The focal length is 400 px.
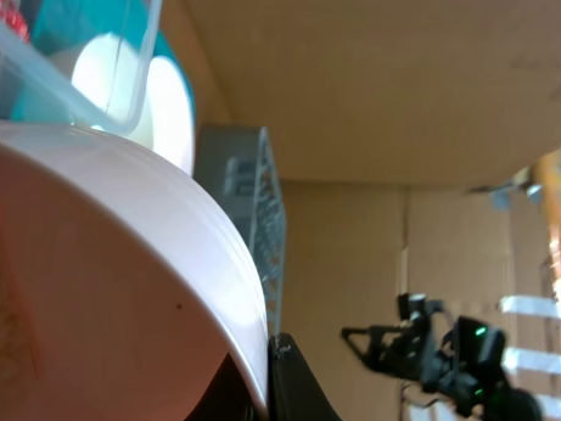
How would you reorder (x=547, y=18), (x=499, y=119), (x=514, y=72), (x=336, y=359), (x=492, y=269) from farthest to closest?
(x=492, y=269), (x=336, y=359), (x=499, y=119), (x=514, y=72), (x=547, y=18)

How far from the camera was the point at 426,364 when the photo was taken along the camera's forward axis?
54.8 cm

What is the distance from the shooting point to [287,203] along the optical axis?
1.28 meters

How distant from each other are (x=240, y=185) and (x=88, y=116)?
44.5 centimetres

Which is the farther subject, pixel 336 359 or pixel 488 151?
pixel 336 359

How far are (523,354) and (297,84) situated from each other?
1015 mm

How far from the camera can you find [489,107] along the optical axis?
0.78 metres

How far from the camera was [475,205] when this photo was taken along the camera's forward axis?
127.4 cm

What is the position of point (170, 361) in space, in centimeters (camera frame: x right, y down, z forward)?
(-3.5, 4.8, 12.4)

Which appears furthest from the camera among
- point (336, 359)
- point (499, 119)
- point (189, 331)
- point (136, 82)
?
point (336, 359)

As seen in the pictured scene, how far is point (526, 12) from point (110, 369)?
2.091 feet

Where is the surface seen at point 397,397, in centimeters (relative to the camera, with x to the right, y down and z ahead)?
(31.9, 51.1, 108.9)

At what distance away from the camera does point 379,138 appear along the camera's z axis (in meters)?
0.95

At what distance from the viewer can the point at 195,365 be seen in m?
0.12

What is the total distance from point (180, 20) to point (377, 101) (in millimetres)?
416

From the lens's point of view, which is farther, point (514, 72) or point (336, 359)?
point (336, 359)

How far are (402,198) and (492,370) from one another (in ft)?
2.44

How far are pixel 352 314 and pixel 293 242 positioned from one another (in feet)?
0.90

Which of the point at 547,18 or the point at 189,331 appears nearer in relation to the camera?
the point at 189,331

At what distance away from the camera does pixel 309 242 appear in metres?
1.24

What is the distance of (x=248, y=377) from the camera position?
0.07 meters

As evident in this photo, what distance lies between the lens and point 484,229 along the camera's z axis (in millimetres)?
1254

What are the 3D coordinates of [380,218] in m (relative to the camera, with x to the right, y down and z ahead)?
(0.313, 0.025, 1.260)
